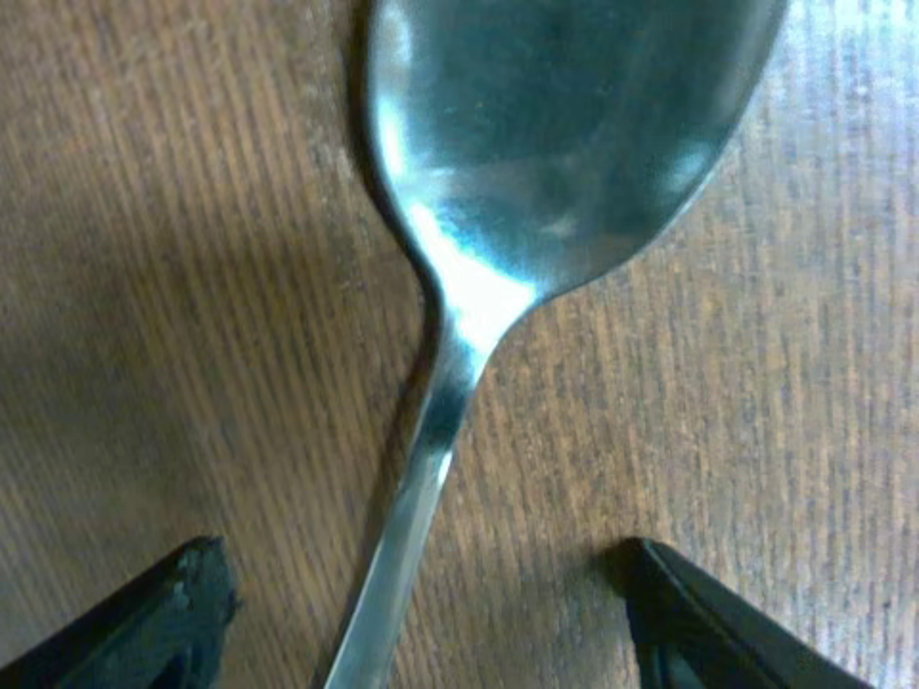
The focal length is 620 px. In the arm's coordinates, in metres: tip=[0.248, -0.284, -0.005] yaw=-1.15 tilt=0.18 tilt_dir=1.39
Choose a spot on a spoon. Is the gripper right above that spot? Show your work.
Spoon: pixel (554, 106)
Going straight down, the gripper lands at: (428, 545)
Gap right in the image ~ 0.016 m
Gap up in the image ~ 0.066 m
Image right, in the arm's axes = (cos(yaw), sin(yaw)) = (cos(-1.15), sin(-1.15)) = (0.408, -0.913)
Image up, in the arm's axes = (-sin(yaw), cos(yaw)) = (0.913, 0.408)
Move = gap right * image right + gap up * image up = 0.016 * (0.408, -0.913) + 0.066 * (0.913, 0.408) = (0.067, 0.012) m
Target = tip + move = (0.248, -0.284) + (0.067, 0.012) = (0.315, -0.272) m
Distance to move = sqrt(0.067**2 + 0.012**2) = 0.068 m
Lined up (within 0.02 m)? 0.068 >= 0.02, so no
